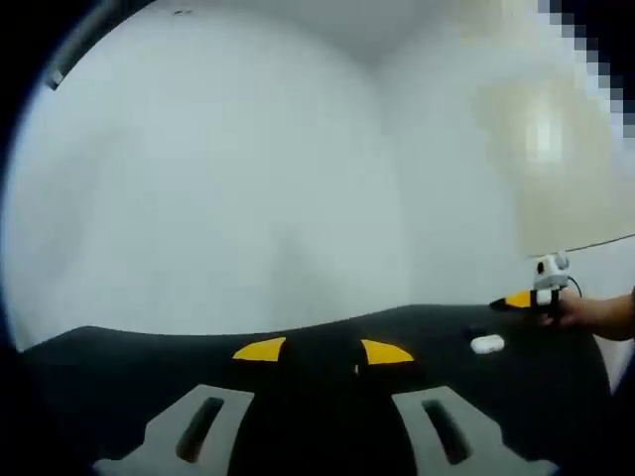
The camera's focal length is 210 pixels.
Operator: Could you tell me how far apart the surface at (x=350, y=218) and the surface at (x=153, y=225) really are, in centimetres? Just the number.
Robot: 64.2
Operator: Please report the distance between the lens and the surface at (x=350, y=218). Measure in centimetres. Just the number.
Robot: 75.8
Operator: If I'm looking through this camera, how far away is the surface at (x=332, y=98), in centimetres? Just the number.
Robot: 80.2
Operator: Compare the depth of the surface at (x=153, y=225) and the surface at (x=331, y=140). Which is farther?
Robot: surface at (x=331, y=140)
Operator: am i right that the surface at (x=407, y=241) is further from camera than the surface at (x=197, y=187)
Robot: Yes.
Operator: Now find how far the surface at (x=331, y=140) is from the surface at (x=406, y=273). Measure in centimetres. Just the number.
Robot: 65.7
